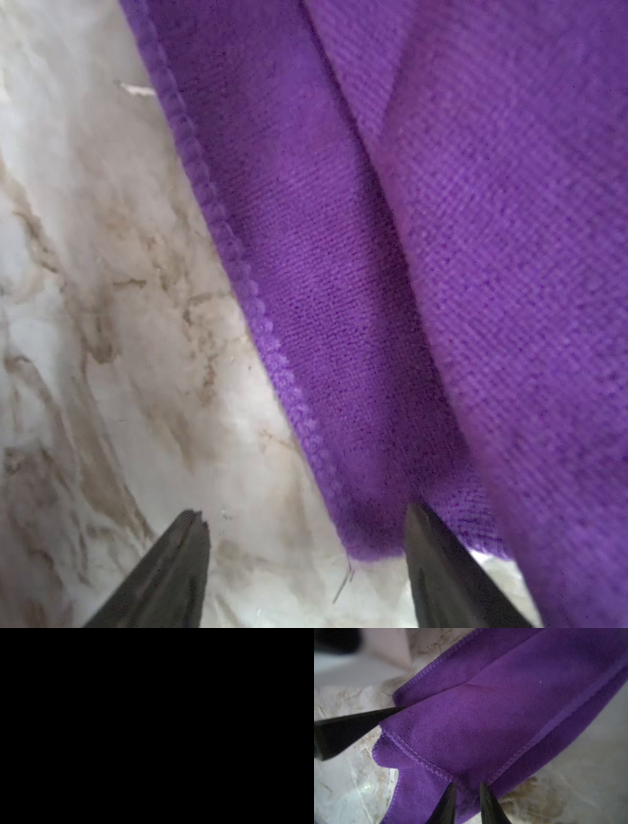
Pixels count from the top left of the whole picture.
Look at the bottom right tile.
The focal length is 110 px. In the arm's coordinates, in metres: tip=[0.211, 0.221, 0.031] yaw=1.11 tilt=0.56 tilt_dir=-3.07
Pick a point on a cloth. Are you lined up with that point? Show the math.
Cloth: at (483, 713)
Spot straight below the gripper: (470, 785)
Offset right in the picture: about 0.011 m
Offset up in the picture: about 0.060 m
Picture right, in the arm's axes = (cos(yaw), sin(yaw)) = (cos(1.11), sin(1.11)) = (0.445, 0.896)
Picture up, in the arm's axes = (-sin(yaw), cos(yaw)) = (-0.896, 0.445)
Move = offset right * picture right + offset up * picture up = 0.011 * (0.445, 0.896) + 0.060 * (-0.896, 0.445) = (-0.049, 0.037) m
Target = tip + move = (0.211, 0.221) + (-0.049, 0.037) = (0.162, 0.258) m
Length of the move = sqrt((-0.049)^2 + 0.037^2) = 0.061 m
Lined up (within 0.02 m)? 0.061 >= 0.02, so no
